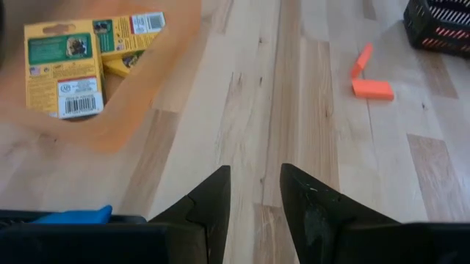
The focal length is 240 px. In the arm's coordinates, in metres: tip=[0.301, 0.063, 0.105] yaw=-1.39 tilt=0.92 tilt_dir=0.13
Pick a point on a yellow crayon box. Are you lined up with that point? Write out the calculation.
Yellow crayon box: at (64, 65)
Spot straight below the gripper: (240, 229)
Error right in the picture ≈ -0.191 m
Error up in the picture ≈ 0.156 m
Picture right, in the arm's axes = (cos(yaw), sin(yaw)) = (cos(-1.39), sin(-1.39)) = (0.180, -0.984)
Picture up, in the arm's axes = (-sin(yaw), cos(yaw)) = (0.984, 0.180)
Move = error right * picture right + error up * picture up = -0.191 * (0.180, -0.984) + 0.156 * (0.984, 0.180) = (0.119, 0.216) m
New position = tip + move = (0.301, 0.063) + (0.119, 0.216) = (0.420, 0.279) m
Length of the move = sqrt(0.119^2 + 0.216^2) = 0.247 m
Lined up (within 0.02 m)? 0.247 >= 0.02, so no
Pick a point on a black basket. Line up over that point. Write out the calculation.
Black basket: at (446, 30)
Spot straight below the gripper: (240, 229)
Error right in the picture ≈ 0.290 m
Error up in the picture ≈ 0.261 m
Picture right, in the arm's axes = (cos(yaw), sin(yaw)) = (cos(-1.39), sin(-1.39)) = (0.180, -0.984)
Picture up, in the arm's axes = (-sin(yaw), cos(yaw)) = (0.984, 0.180)
Move = error right * picture right + error up * picture up = 0.290 * (0.180, -0.984) + 0.261 * (0.984, 0.180) = (0.309, -0.238) m
New position = tip + move = (0.301, 0.063) + (0.309, -0.238) = (0.610, -0.175) m
Length of the move = sqrt(0.309^2 + (-0.238)^2) = 0.390 m
Lined up to begin with (within 0.02 m)? 0.390 >= 0.02, so no
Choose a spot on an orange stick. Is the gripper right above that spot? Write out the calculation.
Orange stick: at (364, 57)
Spot straight below the gripper: (240, 229)
Error right in the picture ≈ 0.177 m
Error up in the picture ≈ 0.231 m
Picture right, in the arm's axes = (cos(yaw), sin(yaw)) = (cos(-1.39), sin(-1.39)) = (0.180, -0.984)
Picture up, in the arm's axes = (-sin(yaw), cos(yaw)) = (0.984, 0.180)
Move = error right * picture right + error up * picture up = 0.177 * (0.180, -0.984) + 0.231 * (0.984, 0.180) = (0.259, -0.133) m
New position = tip + move = (0.301, 0.063) + (0.259, -0.133) = (0.560, -0.070) m
Length of the move = sqrt(0.259^2 + (-0.133)^2) = 0.291 m
Lined up (within 0.02 m)? 0.291 >= 0.02, so no
